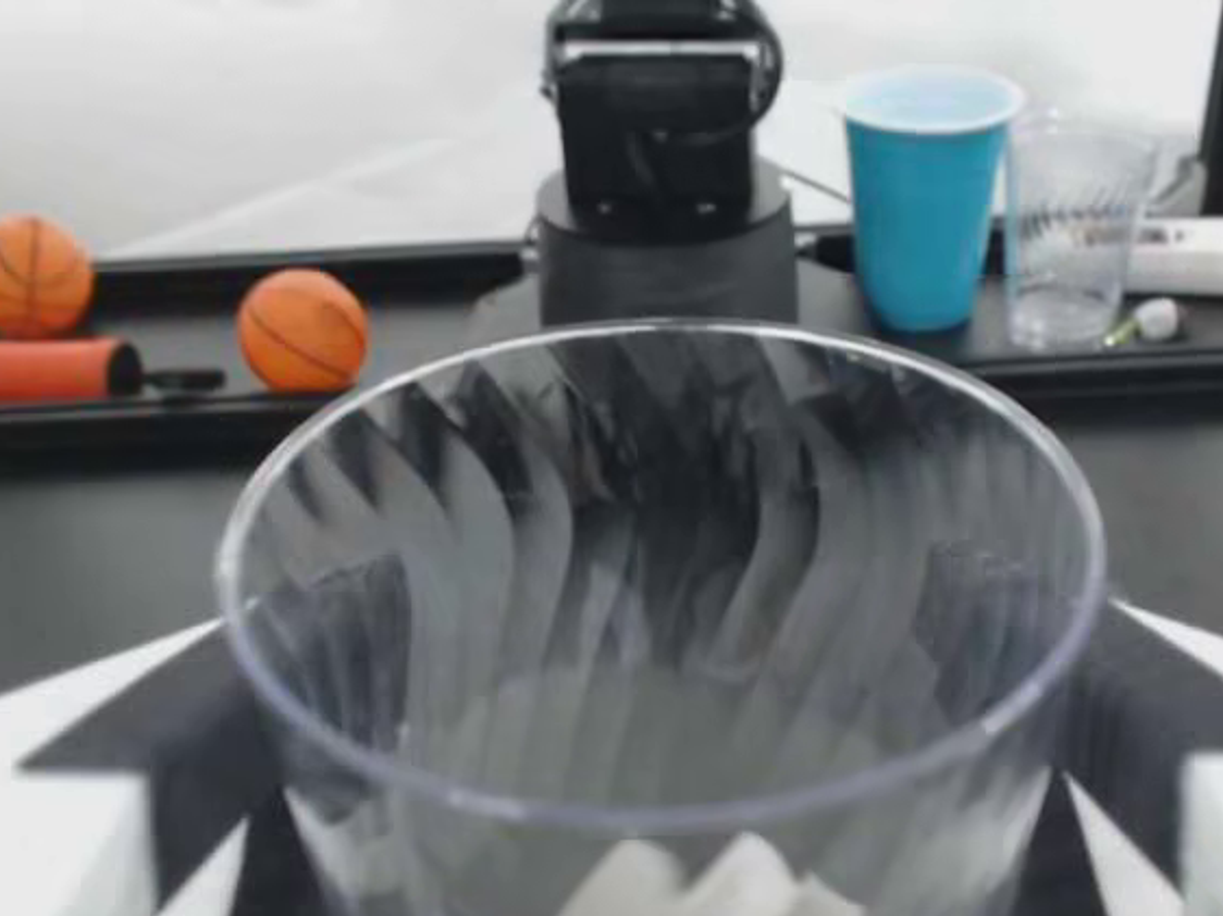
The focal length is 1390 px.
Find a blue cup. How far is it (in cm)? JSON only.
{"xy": [925, 125], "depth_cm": 69.0}
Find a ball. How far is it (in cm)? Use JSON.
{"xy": [25, 273], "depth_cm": 72.9}
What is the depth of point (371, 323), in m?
0.75
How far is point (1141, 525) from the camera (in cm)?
57.5
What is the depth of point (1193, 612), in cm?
52.9
